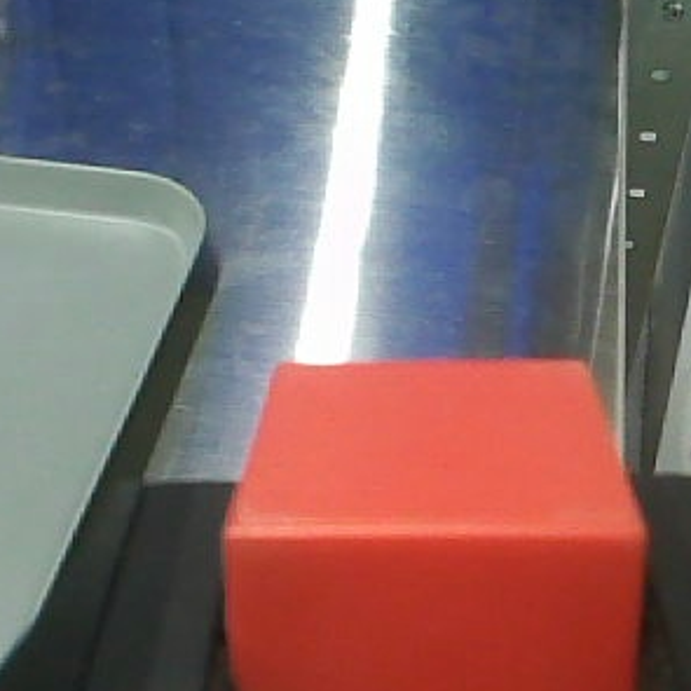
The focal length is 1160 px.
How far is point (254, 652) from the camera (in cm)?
8.9
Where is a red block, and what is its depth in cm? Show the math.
Pixel: (436, 539)
Edge pixels: (228, 603), (640, 603)
Span in the image = 640 − 228 = 412 px
Physical span ≈ 3.1 cm
Depth = focal length × physical span ÷ span in the image = 1160 × 3.1 ÷ 412 = 8.7 cm
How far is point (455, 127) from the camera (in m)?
0.474
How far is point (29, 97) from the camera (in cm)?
48.5
